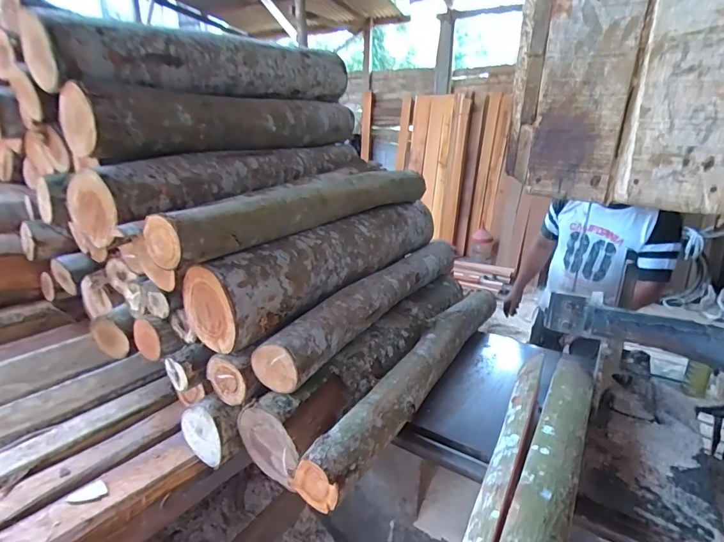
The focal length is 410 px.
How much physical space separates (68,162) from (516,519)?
1.348 meters

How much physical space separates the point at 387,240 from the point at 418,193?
1.137 feet

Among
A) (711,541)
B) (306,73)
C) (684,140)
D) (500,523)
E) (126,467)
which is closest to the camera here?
(684,140)

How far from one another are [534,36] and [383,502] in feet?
4.324

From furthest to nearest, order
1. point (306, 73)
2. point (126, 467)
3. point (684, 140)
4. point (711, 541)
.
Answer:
point (306, 73) > point (126, 467) > point (711, 541) > point (684, 140)

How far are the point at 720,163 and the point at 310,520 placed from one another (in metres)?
1.601

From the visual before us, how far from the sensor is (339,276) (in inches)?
49.99

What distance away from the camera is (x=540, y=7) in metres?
0.557

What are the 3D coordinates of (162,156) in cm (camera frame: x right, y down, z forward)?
(-52.9, -30.5, 107.7)

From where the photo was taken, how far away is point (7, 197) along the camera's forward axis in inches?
64.13

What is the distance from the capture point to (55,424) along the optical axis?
117.4cm

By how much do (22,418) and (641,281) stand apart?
204.9 centimetres

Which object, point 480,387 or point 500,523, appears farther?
point 480,387

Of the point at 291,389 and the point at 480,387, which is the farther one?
the point at 480,387

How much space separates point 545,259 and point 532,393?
990 millimetres

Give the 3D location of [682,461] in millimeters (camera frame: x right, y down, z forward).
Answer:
(779, 464, 986)

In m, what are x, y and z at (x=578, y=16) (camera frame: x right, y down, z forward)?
(0.287, -0.337, 0.538)

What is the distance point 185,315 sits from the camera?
42.72 inches

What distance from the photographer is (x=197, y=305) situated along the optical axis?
1022mm

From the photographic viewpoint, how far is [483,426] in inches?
43.15

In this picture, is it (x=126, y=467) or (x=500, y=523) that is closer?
(x=500, y=523)

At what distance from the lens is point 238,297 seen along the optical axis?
37.52 inches

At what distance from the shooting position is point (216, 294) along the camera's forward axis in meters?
0.972
